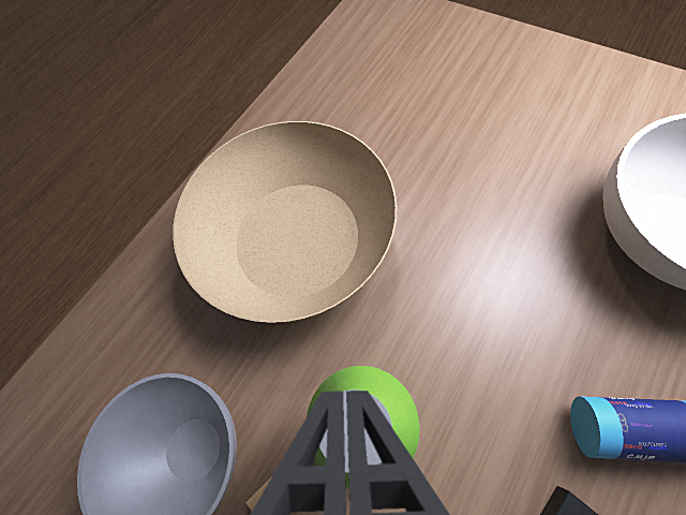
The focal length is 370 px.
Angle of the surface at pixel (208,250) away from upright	37°
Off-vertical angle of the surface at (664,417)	67°
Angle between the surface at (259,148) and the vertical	26°
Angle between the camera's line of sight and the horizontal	67°
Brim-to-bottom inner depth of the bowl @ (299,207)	0.058 m
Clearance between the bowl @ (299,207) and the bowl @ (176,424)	0.054 m
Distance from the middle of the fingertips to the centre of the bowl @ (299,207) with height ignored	0.181 m
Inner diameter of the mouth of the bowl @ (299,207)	0.202 m
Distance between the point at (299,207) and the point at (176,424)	0.237 m
